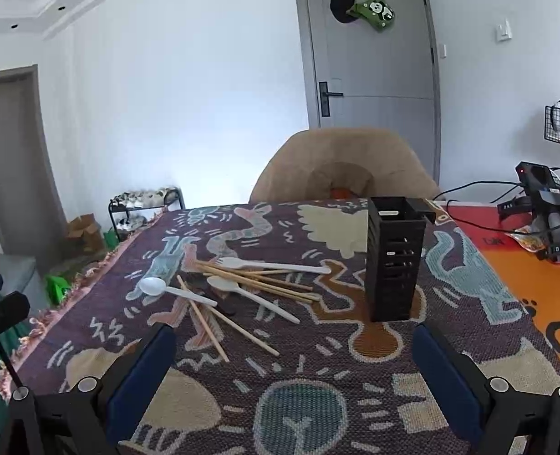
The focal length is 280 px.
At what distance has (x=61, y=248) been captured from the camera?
2191mm

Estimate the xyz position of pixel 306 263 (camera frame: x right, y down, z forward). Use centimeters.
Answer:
(4.0, 5.4, 42.0)

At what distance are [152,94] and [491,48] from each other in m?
2.109

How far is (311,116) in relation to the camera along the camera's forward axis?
66.84 inches

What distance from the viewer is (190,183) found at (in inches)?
80.15

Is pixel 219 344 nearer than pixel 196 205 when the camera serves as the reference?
Yes

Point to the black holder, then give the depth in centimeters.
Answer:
(395, 258), 25.3 centimeters

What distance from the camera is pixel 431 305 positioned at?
0.294 meters

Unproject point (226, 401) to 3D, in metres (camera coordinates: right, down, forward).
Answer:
(-0.051, 0.157, 0.217)

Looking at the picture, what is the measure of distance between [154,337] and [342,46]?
1862 millimetres

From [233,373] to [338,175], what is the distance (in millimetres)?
682

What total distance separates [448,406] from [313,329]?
23.6 cm

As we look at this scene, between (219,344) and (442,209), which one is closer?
(219,344)

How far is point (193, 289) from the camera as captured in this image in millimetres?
383

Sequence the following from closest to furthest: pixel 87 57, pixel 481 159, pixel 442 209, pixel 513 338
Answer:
pixel 513 338 < pixel 442 209 < pixel 481 159 < pixel 87 57

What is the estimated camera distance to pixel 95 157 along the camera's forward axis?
6.755 ft

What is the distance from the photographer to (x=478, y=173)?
1.109m

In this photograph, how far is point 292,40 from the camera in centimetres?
150.3
